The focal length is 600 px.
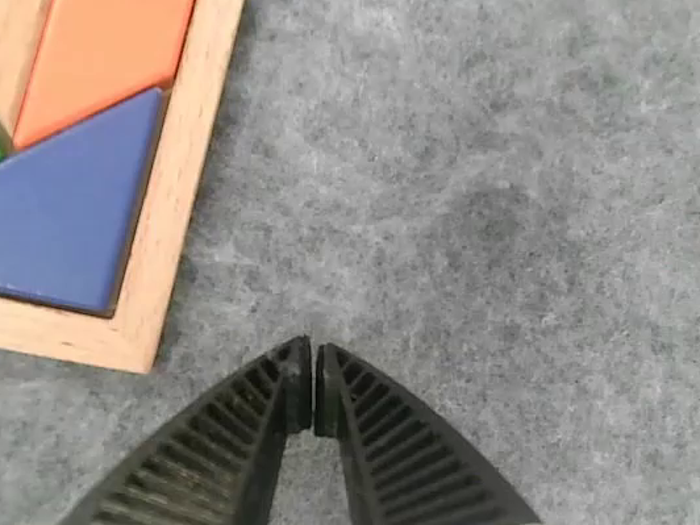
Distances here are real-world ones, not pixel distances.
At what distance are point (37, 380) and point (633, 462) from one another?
0.148 m

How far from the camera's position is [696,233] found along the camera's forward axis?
17.0 cm

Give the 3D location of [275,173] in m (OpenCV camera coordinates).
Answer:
(-0.017, -0.021, 0.140)

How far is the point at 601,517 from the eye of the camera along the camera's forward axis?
15.9 cm

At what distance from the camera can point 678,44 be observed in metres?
0.168

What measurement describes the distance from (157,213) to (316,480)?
69 millimetres

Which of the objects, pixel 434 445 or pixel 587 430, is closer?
pixel 434 445

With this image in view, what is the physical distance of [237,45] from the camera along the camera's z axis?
139mm

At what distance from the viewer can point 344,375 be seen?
4.60 inches

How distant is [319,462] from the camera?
0.136 metres

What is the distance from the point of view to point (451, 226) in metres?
0.150

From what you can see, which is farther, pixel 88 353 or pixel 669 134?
pixel 669 134

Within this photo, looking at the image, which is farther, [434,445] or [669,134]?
[669,134]

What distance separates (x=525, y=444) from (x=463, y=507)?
0.255 ft

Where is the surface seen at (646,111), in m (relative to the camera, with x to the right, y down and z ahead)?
(0.081, -0.041, 0.166)

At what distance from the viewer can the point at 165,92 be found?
0.126 m

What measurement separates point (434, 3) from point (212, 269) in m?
0.086
